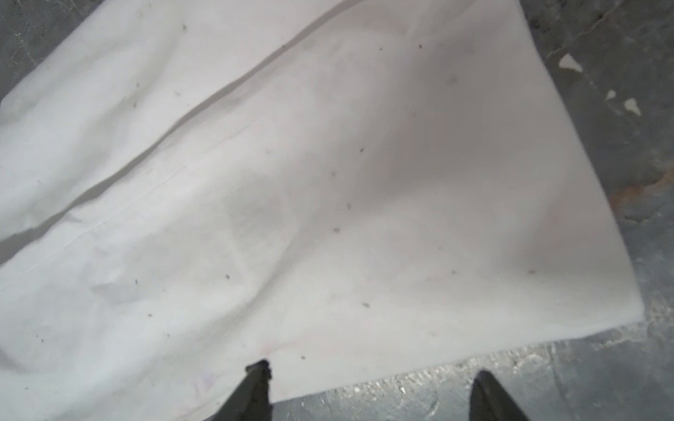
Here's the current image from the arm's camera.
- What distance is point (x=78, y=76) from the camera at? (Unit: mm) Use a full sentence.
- The estimated depth of point (x=78, y=76) from the camera is 205 mm.
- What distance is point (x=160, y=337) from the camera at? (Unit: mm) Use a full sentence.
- The estimated depth of point (x=160, y=337) from the camera is 211 mm.
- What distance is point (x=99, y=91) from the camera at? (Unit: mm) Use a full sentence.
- The estimated depth of point (x=99, y=91) from the camera is 199 mm.
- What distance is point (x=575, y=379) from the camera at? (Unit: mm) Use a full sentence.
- The estimated depth of point (x=575, y=379) from the camera is 143 mm.
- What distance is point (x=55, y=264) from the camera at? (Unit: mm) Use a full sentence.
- The estimated depth of point (x=55, y=264) from the camera is 227 mm.
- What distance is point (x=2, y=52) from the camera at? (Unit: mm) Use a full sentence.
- The estimated depth of point (x=2, y=52) from the camera is 234 mm.
